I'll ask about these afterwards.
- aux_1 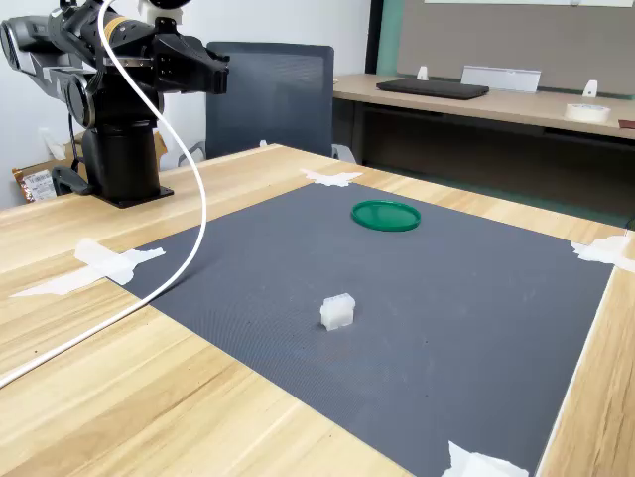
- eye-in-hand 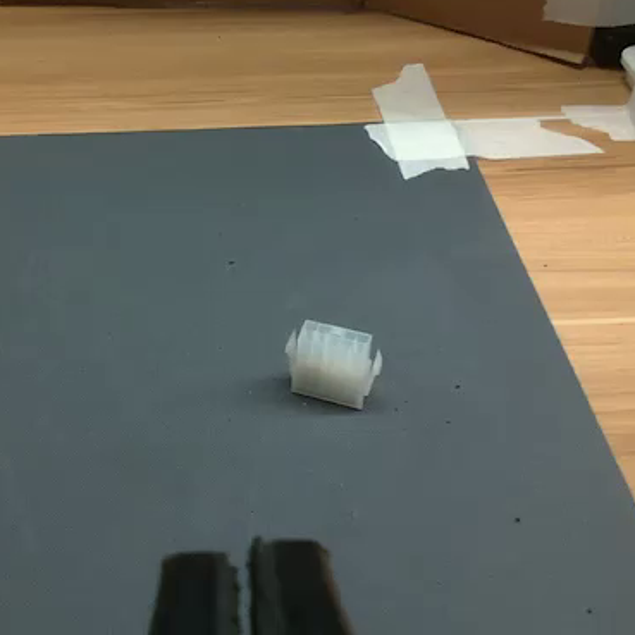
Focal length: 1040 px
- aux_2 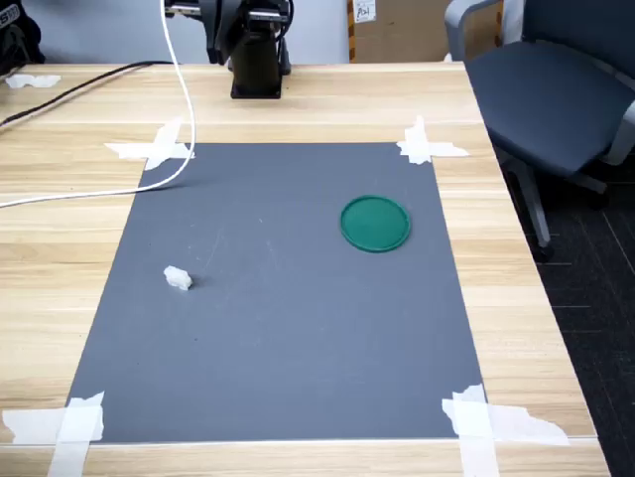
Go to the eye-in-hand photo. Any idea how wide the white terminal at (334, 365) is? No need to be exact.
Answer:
3 cm
